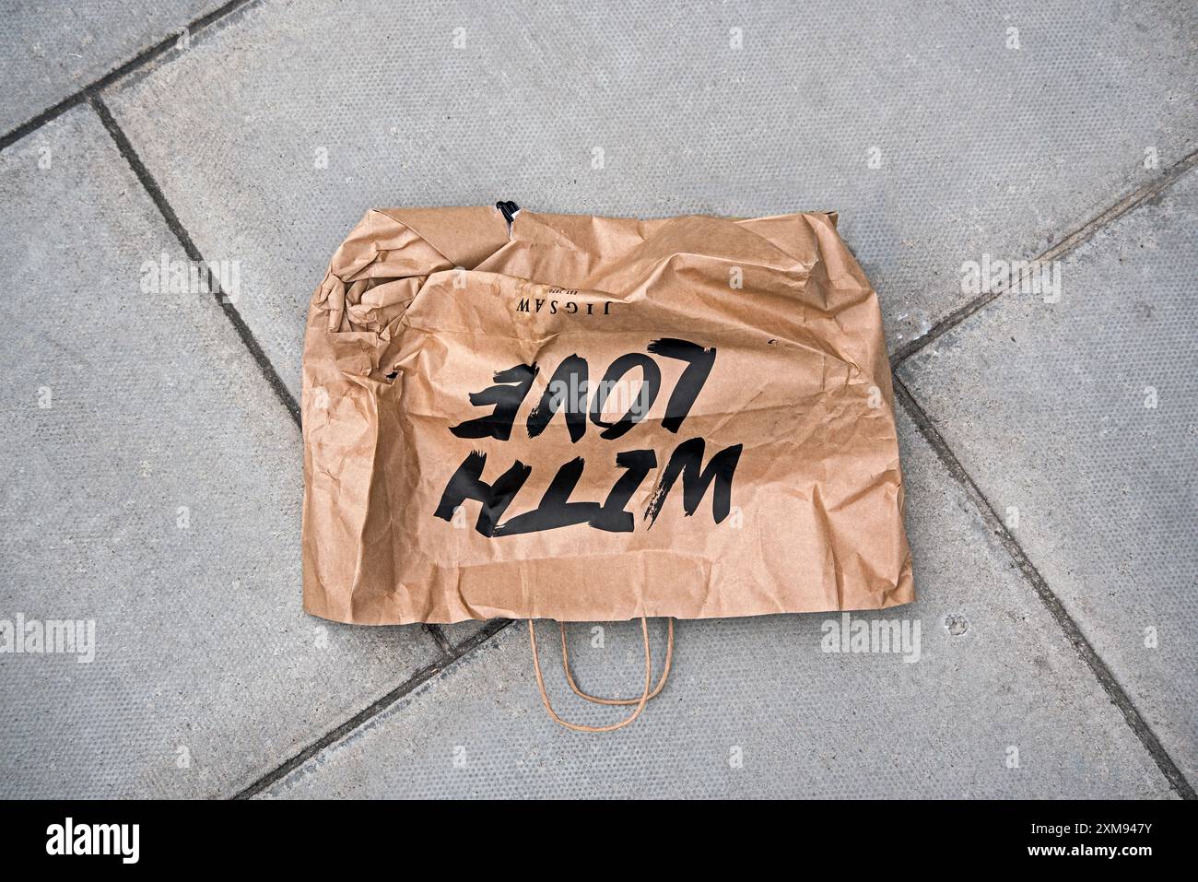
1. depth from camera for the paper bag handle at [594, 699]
87cm.
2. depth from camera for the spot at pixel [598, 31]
90cm.
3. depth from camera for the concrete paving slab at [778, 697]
87cm.
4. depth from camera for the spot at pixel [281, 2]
90cm.
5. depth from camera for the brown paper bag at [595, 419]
83cm.
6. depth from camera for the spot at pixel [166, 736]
87cm.
